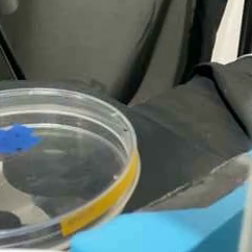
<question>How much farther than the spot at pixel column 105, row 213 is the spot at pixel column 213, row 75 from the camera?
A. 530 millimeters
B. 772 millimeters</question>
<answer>A</answer>
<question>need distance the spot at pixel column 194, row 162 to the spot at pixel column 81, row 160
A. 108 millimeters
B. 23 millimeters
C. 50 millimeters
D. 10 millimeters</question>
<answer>C</answer>
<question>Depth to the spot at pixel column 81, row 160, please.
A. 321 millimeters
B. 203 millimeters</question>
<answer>B</answer>
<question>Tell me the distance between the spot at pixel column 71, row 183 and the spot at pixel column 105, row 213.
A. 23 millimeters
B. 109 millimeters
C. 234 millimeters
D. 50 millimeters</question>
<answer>A</answer>
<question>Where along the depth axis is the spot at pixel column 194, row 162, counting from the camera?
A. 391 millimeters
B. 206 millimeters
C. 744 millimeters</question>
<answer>B</answer>
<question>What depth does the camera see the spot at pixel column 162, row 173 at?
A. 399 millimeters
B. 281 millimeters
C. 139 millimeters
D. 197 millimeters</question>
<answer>D</answer>
